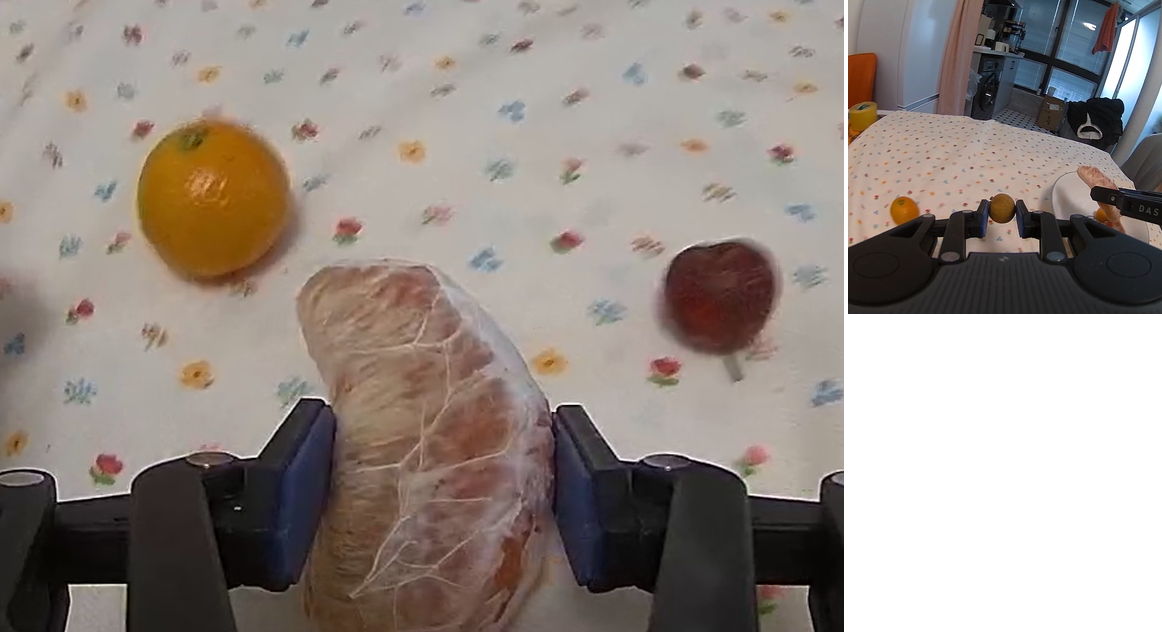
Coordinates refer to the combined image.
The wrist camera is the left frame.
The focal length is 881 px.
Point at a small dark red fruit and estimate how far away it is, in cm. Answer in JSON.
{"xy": [719, 292], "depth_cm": 18.4}
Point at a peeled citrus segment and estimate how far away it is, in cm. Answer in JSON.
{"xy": [420, 363], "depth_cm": 14.2}
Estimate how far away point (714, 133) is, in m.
0.252
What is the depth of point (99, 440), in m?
0.183
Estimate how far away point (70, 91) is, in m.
0.267
